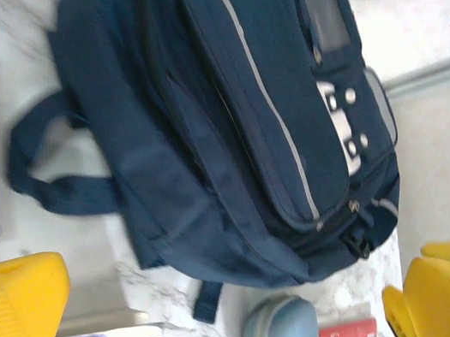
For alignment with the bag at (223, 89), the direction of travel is left.
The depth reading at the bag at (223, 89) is 23.5 cm.
